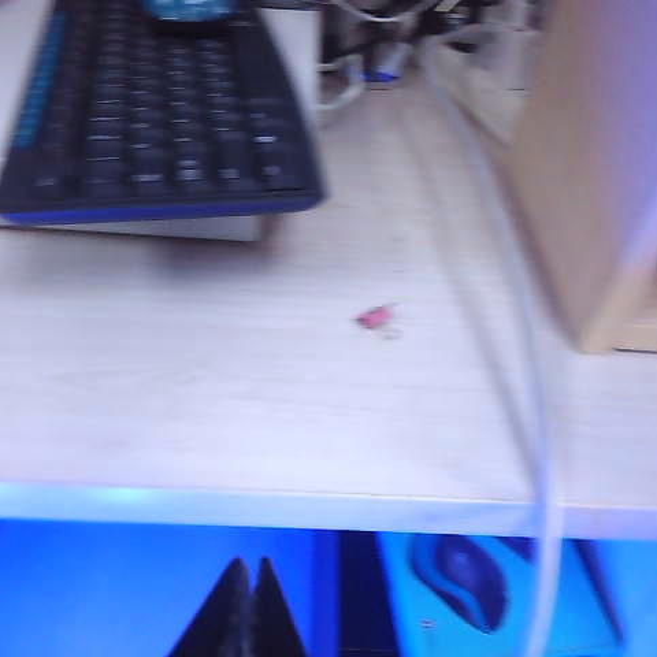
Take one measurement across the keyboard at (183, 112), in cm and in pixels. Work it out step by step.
Real span ≈ 13.6 cm
Opposite edges: (21, 112), (300, 112)
Apparent span = 300 - 21 = 279 px
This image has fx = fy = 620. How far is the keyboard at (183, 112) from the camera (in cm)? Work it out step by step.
Depth = focal length * real span / apparent span = 620 * 13.6 / 279 = 30.2 cm
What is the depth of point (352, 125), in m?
0.505
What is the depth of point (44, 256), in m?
0.345
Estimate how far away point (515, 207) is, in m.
0.421
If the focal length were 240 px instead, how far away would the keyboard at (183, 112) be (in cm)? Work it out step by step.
Depth = focal length * real span / apparent span = 240 * 13.6 / 279 = 11.7 cm
